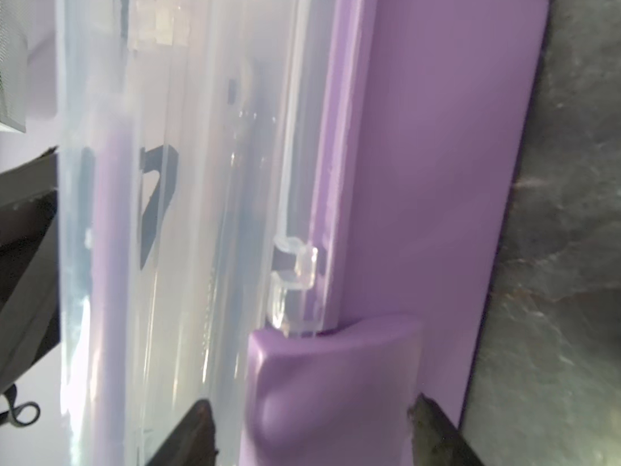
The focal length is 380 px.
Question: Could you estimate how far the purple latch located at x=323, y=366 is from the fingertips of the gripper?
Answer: 1.8cm.

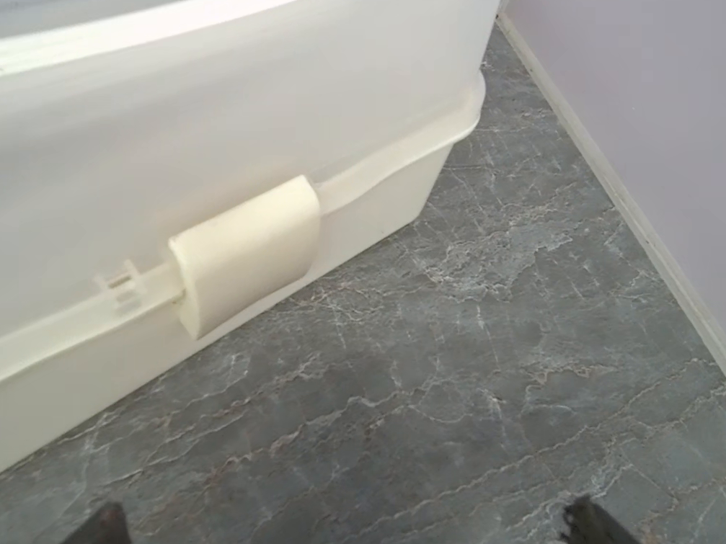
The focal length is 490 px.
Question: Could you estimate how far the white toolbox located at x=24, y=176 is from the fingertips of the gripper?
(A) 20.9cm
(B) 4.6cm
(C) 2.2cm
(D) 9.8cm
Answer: D

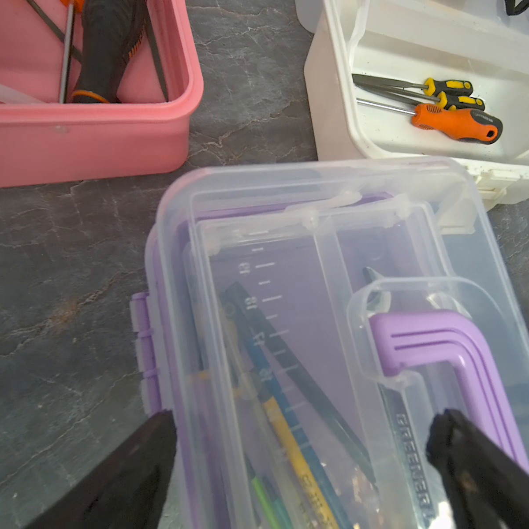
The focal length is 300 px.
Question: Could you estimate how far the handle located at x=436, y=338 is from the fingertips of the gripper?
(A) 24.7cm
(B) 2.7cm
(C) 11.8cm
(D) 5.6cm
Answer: D

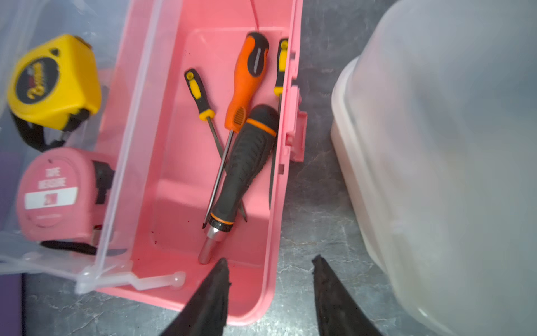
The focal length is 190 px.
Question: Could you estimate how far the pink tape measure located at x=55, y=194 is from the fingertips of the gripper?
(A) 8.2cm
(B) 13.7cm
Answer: B

